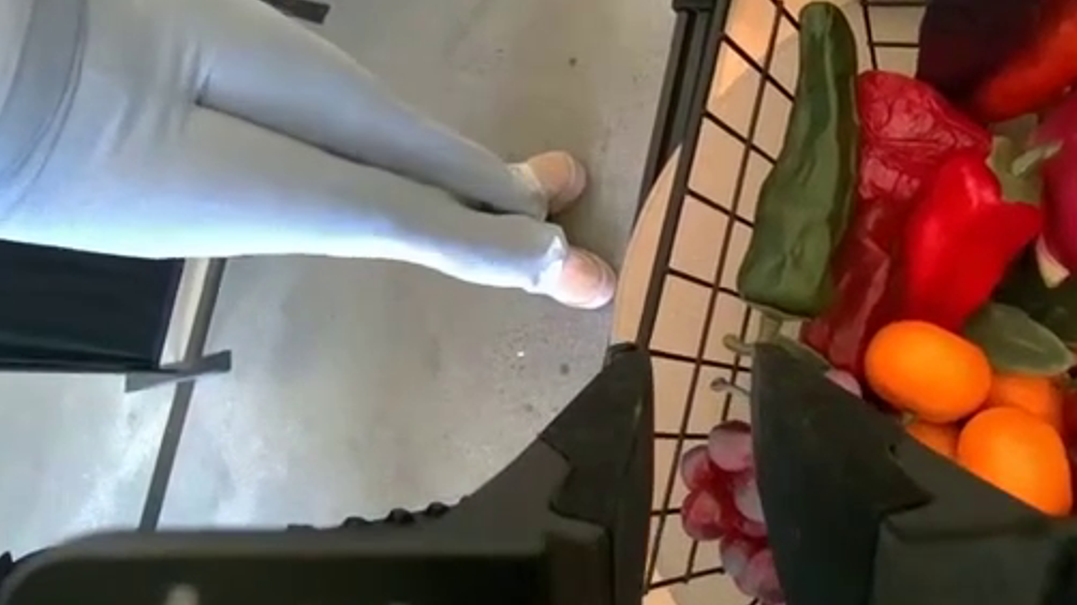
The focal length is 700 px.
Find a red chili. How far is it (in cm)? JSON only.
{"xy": [970, 230], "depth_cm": 23.8}
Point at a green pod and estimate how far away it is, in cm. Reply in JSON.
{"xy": [805, 207], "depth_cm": 25.4}
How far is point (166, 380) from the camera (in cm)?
152.2
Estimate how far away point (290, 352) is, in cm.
149.1
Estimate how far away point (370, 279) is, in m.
1.421
